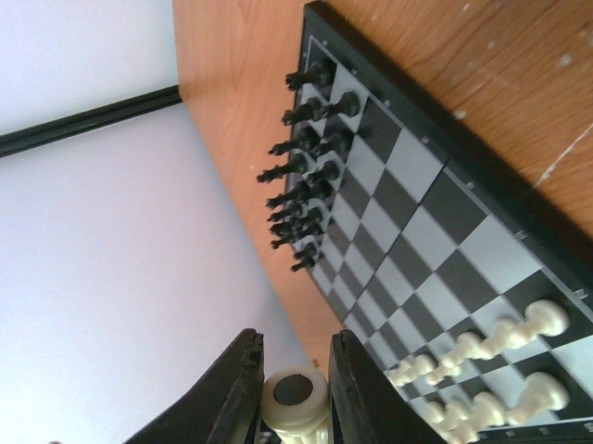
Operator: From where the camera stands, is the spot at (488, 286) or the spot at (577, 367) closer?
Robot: spot at (577, 367)
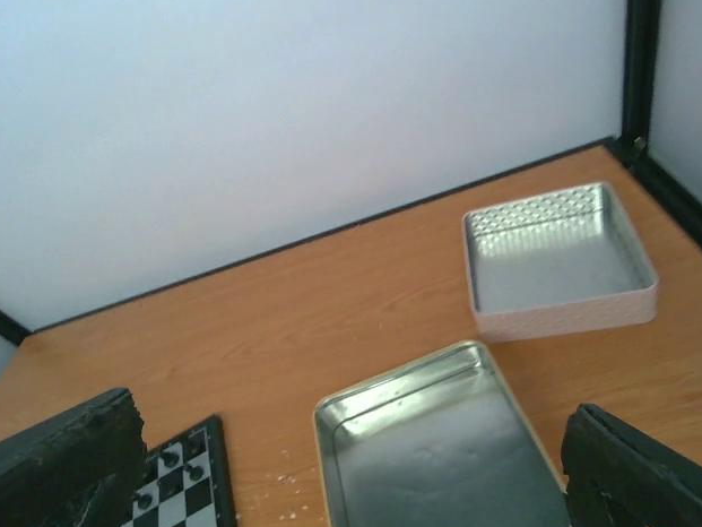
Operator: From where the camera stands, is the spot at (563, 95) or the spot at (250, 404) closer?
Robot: spot at (250, 404)
